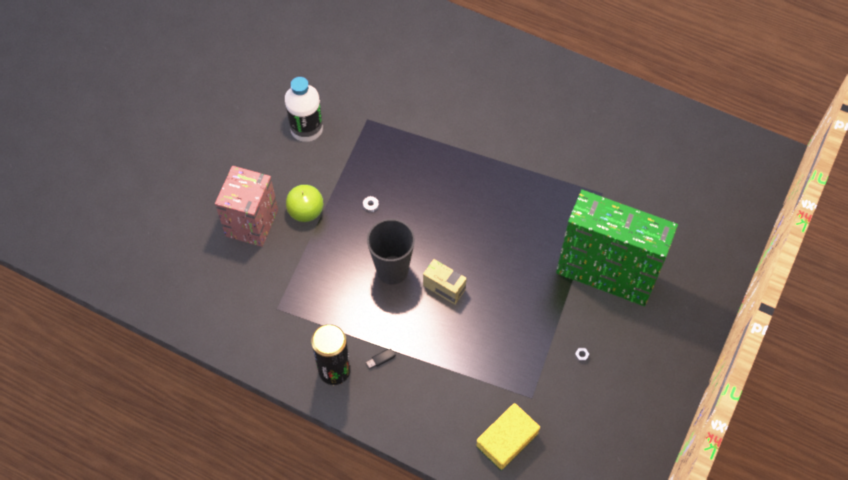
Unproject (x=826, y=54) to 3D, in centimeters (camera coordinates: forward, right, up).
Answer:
(318.7, 115.3, 53.1)

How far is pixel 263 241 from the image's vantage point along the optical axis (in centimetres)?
192.4

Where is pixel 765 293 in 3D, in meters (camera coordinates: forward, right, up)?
(1.536, 0.472, -0.074)

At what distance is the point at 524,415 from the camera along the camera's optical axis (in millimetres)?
1748

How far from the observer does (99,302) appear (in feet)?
6.161

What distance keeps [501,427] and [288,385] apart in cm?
35.3

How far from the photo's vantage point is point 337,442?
2.650m

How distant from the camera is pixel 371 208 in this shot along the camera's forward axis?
195.2cm

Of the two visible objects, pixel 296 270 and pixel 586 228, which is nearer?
pixel 586 228

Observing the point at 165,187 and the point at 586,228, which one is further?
the point at 165,187

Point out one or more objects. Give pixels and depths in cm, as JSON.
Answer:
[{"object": "bottle", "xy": [303, 110], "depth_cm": 194.3}, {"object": "box", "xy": [615, 247], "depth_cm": 174.9}]

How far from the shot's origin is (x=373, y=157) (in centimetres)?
201.2

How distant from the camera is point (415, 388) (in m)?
1.807

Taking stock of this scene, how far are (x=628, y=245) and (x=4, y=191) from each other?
3.599ft

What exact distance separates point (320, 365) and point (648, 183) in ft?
2.240

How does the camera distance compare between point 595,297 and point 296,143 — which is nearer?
point 595,297

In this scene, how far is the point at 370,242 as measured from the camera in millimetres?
1823

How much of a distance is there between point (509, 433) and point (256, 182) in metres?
0.585
